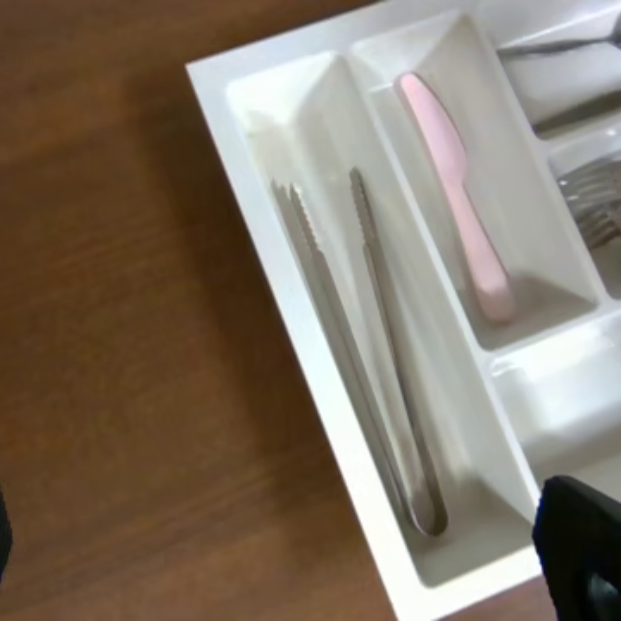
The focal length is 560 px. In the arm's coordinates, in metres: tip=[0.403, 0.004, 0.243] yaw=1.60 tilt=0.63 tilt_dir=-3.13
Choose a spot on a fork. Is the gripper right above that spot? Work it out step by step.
Fork: at (602, 187)
Going straight down, the gripper lands at: (267, 436)
Gap right in the picture ≈ 0.220 m
Gap up in the picture ≈ 0.162 m
Picture right, in the arm's axes = (cos(yaw), sin(yaw)) = (cos(1.60), sin(1.60)) = (-0.029, 1.000)
Picture up, in the arm's axes = (-sin(yaw), cos(yaw)) = (-1.000, -0.029)
Move = gap right × picture right + gap up × picture up = 0.220 × (-0.029, 1.000) + 0.162 × (-1.000, -0.029) = (-0.168, 0.215) m
Goal = tip + move = (0.403, 0.004) + (-0.168, 0.215) = (0.235, 0.219) m
Distance to move = √((-0.168)² + 0.215²) = 0.273 m
Lined up (within 0.02 m)? 0.273 ≥ 0.02, so no
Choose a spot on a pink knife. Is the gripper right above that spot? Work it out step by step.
Pink knife: at (437, 126)
Going straight down, the gripper lands at: (267, 436)
Gap right in the picture ≈ 0.111 m
Gap up in the picture ≈ 0.202 m
Picture right, in the arm's axes = (cos(yaw), sin(yaw)) = (cos(1.60), sin(1.60)) = (-0.029, 1.000)
Picture up, in the arm's axes = (-sin(yaw), cos(yaw)) = (-1.000, -0.029)
Move = gap right × picture right + gap up × picture up = 0.111 × (-0.029, 1.000) + 0.202 × (-1.000, -0.029) = (-0.205, 0.105) m
Goal = tip + move = (0.403, 0.004) + (-0.205, 0.105) = (0.198, 0.109) m
Distance to move = √((-0.205)² + 0.105²) = 0.230 m
Lined up (within 0.02 m)? 0.230 ≥ 0.02, so no
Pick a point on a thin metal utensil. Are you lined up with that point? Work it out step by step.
Thin metal utensil: at (409, 468)
Going straight down, the gripper lands at: (267, 436)
Gap right in the picture ≈ 0.086 m
Gap up in the picture ≈ -0.020 m
Picture right, in the arm's axes = (cos(yaw), sin(yaw)) = (cos(1.60), sin(1.60)) = (-0.029, 1.000)
Picture up, in the arm's axes = (-sin(yaw), cos(yaw)) = (-1.000, -0.029)
Move = gap right × picture right + gap up × picture up = 0.086 × (-0.029, 1.000) + (-0.020) × (-1.000, -0.029) = (0.018, 0.087) m
Goal = tip + move = (0.403, 0.004) + (0.018, 0.087) = (0.421, 0.091) m
Distance to move = √(0.018² + 0.087²) = 0.089 m
Lined up (within 0.02 m)? 0.089 ≥ 0.02, so no
